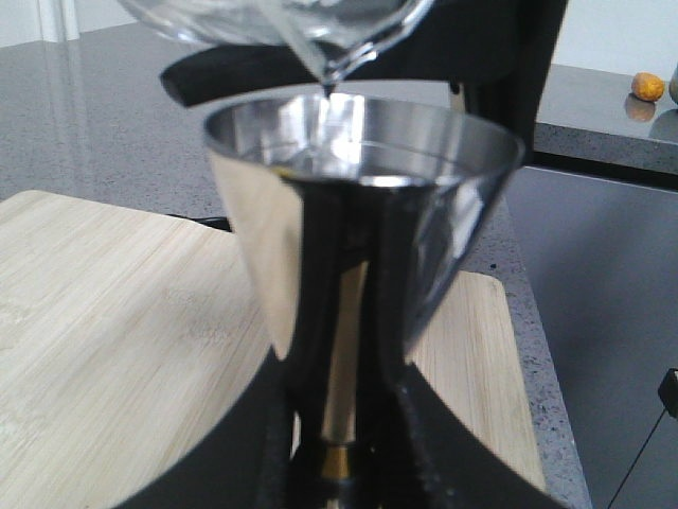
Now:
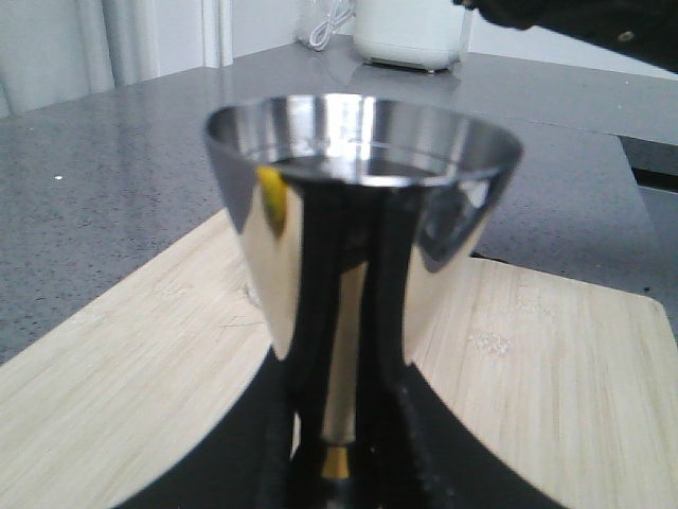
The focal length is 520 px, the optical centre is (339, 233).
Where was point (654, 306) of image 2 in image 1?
[494, 284]
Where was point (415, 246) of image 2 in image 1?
moved
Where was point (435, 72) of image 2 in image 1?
hidden
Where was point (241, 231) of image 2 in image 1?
moved
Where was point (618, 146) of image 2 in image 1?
hidden
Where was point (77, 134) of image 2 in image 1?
out of view
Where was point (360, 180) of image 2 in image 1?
moved
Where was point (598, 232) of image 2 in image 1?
hidden
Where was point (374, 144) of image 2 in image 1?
moved
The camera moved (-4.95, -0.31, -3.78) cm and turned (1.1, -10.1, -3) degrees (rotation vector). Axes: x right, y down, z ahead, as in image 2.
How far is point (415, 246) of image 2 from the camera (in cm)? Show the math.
In image 1: it moved, so can't triangulate
Depth by eye ≈ 6.4 cm
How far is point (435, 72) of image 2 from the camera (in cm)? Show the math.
In image 1: hidden, so can't triangulate
Depth by eye ≈ 97.8 cm
